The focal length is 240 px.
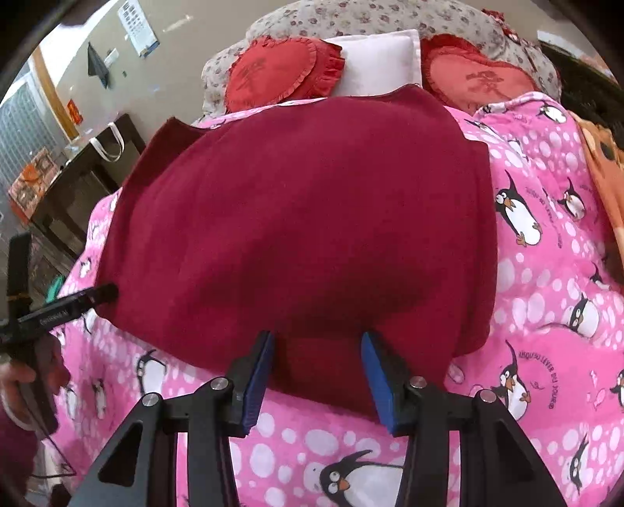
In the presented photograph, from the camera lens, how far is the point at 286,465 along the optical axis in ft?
0.36

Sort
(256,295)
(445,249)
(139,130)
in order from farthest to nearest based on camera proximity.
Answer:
1. (139,130)
2. (256,295)
3. (445,249)

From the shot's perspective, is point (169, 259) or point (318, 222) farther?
point (169, 259)

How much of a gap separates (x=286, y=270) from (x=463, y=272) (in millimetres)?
91

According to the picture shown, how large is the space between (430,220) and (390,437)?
11.5 cm

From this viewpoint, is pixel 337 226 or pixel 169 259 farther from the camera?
pixel 169 259

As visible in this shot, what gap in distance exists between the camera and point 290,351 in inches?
4.74

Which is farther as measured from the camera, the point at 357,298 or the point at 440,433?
the point at 357,298

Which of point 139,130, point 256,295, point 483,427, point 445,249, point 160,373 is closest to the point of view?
point 483,427

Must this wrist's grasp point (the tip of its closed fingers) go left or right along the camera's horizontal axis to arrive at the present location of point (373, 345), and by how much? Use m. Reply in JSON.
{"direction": "right", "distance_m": 0.024}

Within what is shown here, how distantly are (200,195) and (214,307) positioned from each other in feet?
0.30

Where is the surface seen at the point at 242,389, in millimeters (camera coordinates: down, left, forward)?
(38, 24, 72)

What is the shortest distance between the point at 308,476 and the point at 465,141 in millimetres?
239

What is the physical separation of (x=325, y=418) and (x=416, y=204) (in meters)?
0.12

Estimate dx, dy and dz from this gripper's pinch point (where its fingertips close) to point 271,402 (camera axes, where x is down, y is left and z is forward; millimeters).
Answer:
(39, 27, 0)

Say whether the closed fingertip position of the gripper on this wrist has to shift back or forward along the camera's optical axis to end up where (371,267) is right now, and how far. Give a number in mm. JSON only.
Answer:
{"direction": "back", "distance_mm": 20}

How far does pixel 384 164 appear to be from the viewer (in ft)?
0.39

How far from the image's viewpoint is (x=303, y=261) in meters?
0.12

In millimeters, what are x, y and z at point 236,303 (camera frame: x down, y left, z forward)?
(15, 45, 133)

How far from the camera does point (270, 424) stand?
0.404ft

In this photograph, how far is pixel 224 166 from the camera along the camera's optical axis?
0.17 metres

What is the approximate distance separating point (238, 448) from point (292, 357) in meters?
0.08

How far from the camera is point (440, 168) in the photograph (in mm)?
115

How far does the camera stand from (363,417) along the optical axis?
4.37 inches

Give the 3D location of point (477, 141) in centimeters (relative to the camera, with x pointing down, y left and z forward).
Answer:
(-10.4, -12.6, 13.1)

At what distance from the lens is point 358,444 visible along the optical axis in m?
0.11

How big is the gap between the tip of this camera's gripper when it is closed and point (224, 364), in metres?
0.06
